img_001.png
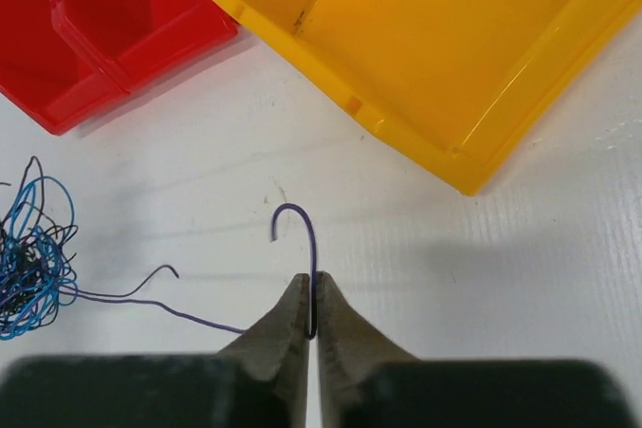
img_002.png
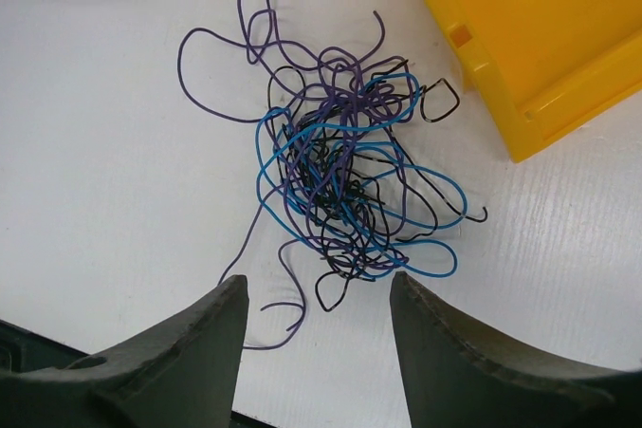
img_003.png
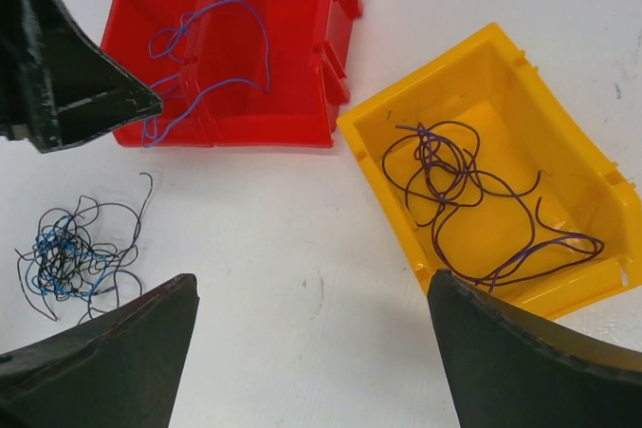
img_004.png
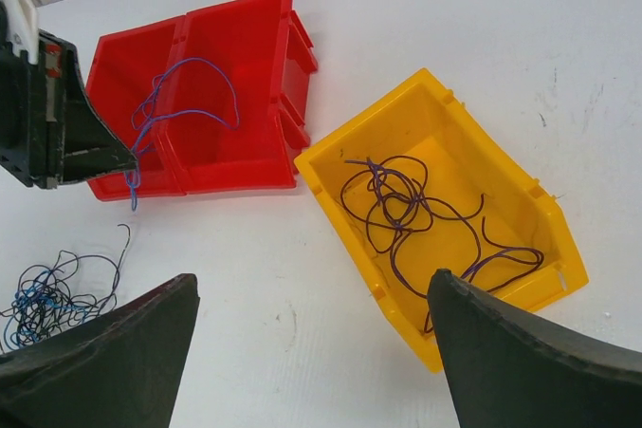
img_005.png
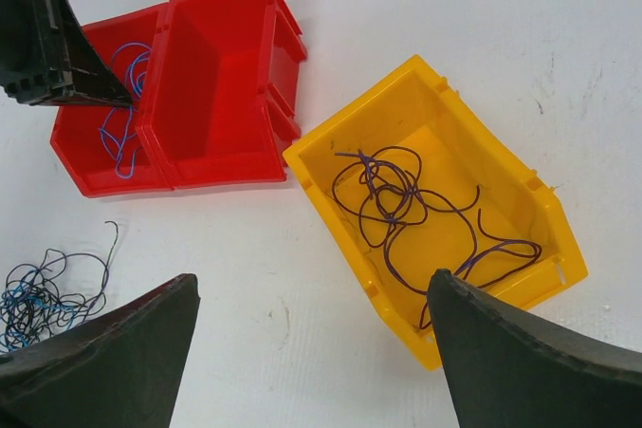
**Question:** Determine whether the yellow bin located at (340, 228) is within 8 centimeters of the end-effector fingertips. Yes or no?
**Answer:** no

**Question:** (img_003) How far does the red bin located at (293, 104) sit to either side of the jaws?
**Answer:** left by 2.1 centimeters

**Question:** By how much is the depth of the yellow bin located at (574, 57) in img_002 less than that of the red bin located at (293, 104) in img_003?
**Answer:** 18.0 centimeters

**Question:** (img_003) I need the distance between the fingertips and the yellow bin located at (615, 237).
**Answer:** 19.8 centimeters

